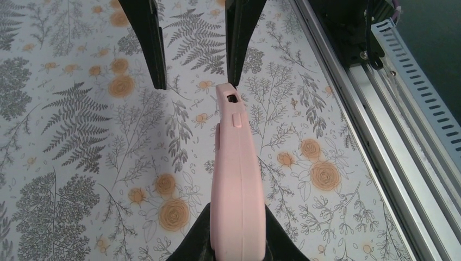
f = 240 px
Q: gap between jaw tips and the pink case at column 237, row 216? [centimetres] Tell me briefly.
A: About 3.2 centimeters.
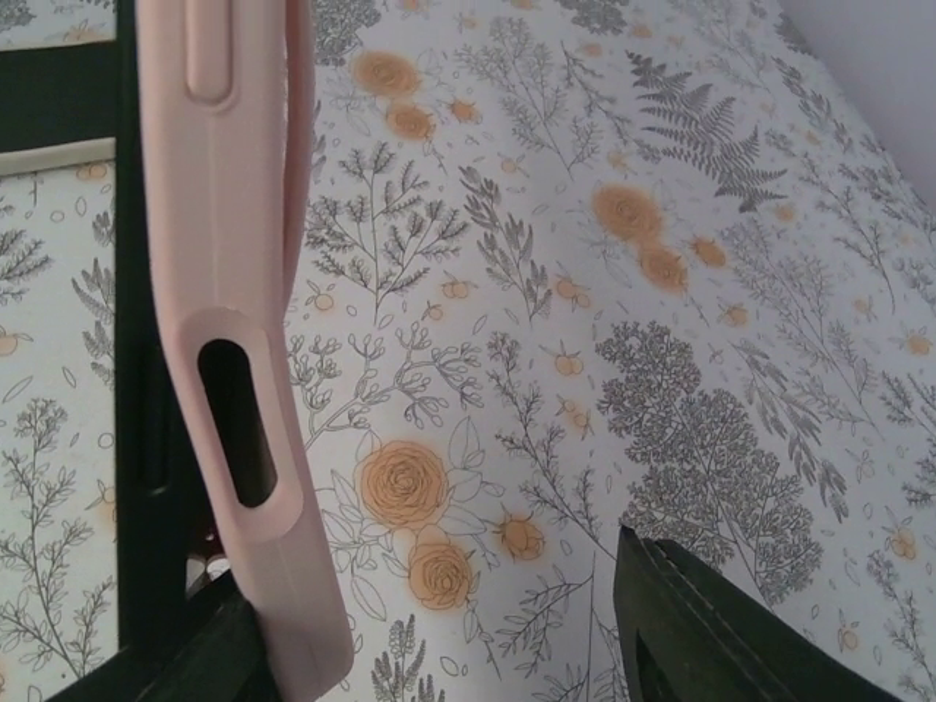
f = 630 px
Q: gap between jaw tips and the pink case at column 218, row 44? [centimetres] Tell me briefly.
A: About 7.7 centimeters.
